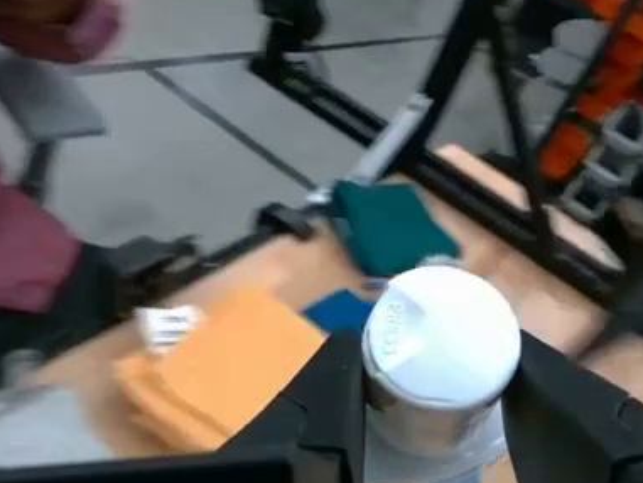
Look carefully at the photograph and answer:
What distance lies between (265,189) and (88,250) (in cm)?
138.4

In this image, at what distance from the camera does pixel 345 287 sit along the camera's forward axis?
531 millimetres

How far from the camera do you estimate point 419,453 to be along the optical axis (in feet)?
0.312

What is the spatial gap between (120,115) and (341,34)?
167.3 centimetres

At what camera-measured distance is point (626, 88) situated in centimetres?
219.7

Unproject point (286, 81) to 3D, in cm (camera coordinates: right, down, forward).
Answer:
(-4.9, -23.4, 82.1)

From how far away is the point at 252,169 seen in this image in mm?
2166

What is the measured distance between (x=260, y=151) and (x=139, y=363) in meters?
1.971

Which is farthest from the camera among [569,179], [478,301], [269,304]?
[569,179]

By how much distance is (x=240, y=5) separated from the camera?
342.0 centimetres

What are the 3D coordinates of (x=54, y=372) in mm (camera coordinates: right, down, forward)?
(-173, 86, 378)

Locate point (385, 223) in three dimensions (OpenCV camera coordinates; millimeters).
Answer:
(71, -19, 587)

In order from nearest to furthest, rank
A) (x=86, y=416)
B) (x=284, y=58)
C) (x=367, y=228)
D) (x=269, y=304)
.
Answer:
1. (x=86, y=416)
2. (x=269, y=304)
3. (x=367, y=228)
4. (x=284, y=58)

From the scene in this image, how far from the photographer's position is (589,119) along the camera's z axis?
2.349 metres

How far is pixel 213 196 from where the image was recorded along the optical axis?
1959mm

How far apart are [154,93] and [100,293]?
2.124 metres

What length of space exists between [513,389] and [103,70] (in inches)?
101.54

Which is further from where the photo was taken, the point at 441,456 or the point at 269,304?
the point at 269,304

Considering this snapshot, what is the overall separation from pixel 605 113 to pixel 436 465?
2581 millimetres

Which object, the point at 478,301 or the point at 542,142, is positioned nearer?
the point at 478,301

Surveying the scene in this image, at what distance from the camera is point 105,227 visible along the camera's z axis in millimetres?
1687

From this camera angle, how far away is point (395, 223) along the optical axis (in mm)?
594

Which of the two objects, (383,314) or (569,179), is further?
(569,179)
